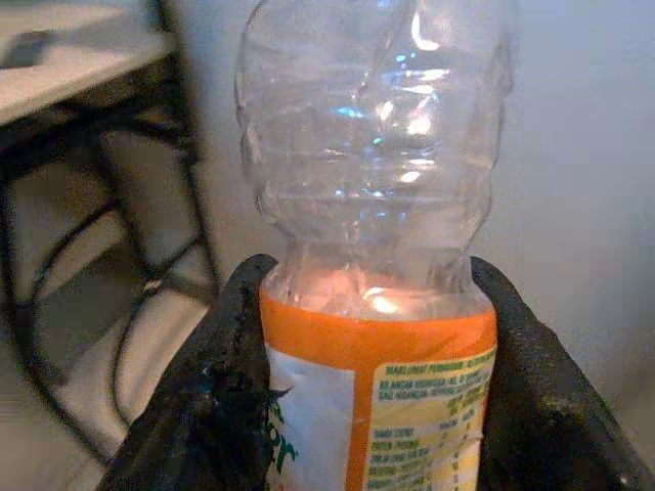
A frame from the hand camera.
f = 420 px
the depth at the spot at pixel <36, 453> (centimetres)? 80.0 centimetres or so.
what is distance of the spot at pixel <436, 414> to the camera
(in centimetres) Around 6.0 centimetres.
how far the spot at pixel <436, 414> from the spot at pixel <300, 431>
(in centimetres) Close to 2.1 centimetres.
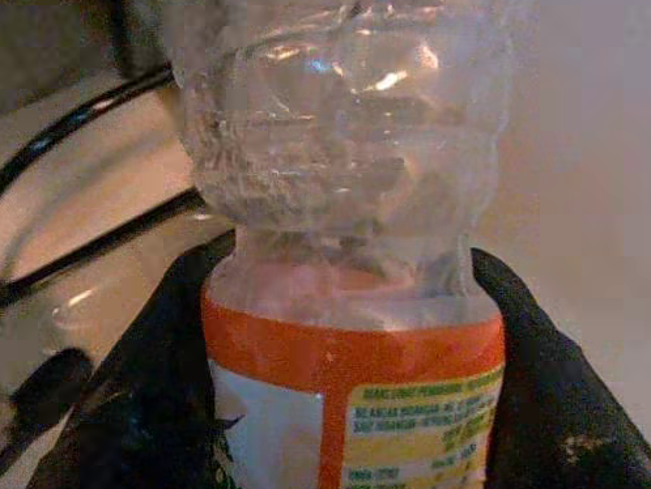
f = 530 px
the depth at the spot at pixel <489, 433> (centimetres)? 6.7 centimetres or so.
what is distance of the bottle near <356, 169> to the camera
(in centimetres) Around 6.6 centimetres.
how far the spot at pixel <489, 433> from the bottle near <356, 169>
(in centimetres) Close to 3.6 centimetres.
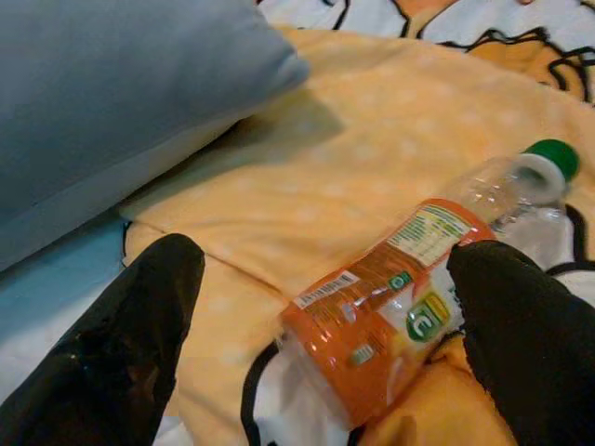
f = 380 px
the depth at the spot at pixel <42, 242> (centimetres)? 23.0 centimetres or so.
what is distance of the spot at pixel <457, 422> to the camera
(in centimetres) Around 13.3 centimetres.
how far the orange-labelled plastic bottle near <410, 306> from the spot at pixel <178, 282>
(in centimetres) Close to 9.2 centimetres.
